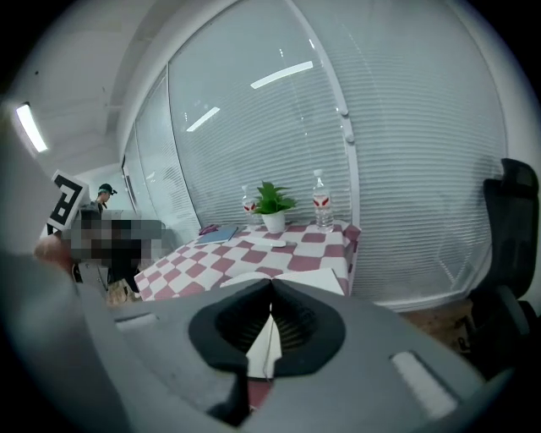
Input: How far is the spot at column 297, row 211 beyond the notebook located at column 318, row 280 as seen from the camera?
(1) 59.0 cm (2) 97.1 cm (3) 159.6 cm (4) 35.9 cm
Output: 4
Input: How far is the spot at column 302, row 213 beyond the spot at column 336, row 302 as seen from the camera?
(1) 27.3 cm (2) 6.8 cm (3) 13.7 cm (4) 54.6 cm
Output: 4
Input: How far is the spot at column 210, row 119 beyond the spot at column 358, row 165 as seen from the camera?
(1) 37.7 cm (2) 80.6 cm (3) 17.7 cm
Output: 3
